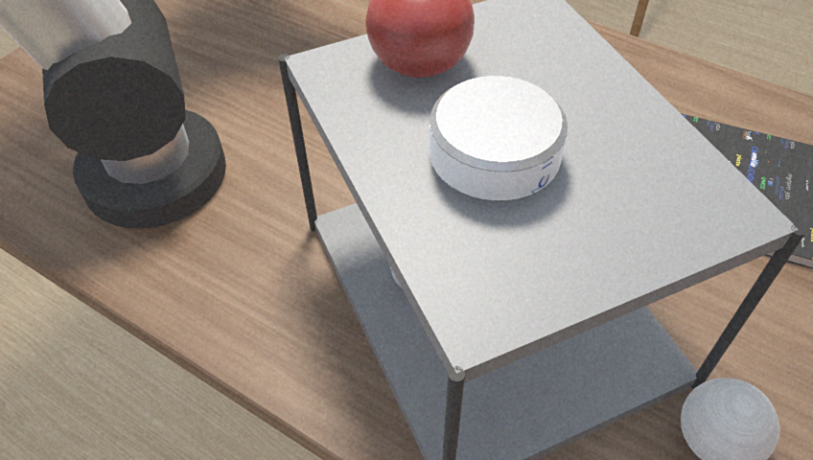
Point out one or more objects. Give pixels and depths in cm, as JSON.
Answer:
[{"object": "ball", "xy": [730, 421], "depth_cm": 50.1}]

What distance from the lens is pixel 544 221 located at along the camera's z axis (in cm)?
43.4

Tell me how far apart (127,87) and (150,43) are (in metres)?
0.044

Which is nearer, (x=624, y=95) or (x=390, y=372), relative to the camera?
(x=624, y=95)

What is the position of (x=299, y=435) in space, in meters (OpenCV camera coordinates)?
(-0.085, 0.163, 0.568)

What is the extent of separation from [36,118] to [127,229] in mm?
213

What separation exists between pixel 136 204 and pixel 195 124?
0.114m

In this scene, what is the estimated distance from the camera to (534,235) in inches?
16.83

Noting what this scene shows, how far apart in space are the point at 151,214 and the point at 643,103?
450 mm

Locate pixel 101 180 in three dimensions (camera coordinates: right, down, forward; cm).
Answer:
(-29.4, -4.8, 69.0)

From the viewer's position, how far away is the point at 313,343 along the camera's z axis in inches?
24.23

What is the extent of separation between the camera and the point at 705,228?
1.408 feet

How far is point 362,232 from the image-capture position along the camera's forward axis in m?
0.671

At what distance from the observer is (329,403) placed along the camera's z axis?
580 mm

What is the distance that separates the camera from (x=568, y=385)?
571 mm

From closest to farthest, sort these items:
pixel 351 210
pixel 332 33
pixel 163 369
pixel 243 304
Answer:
pixel 243 304
pixel 351 210
pixel 332 33
pixel 163 369

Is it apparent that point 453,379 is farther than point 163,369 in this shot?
No

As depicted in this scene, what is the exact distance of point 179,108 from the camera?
615 mm
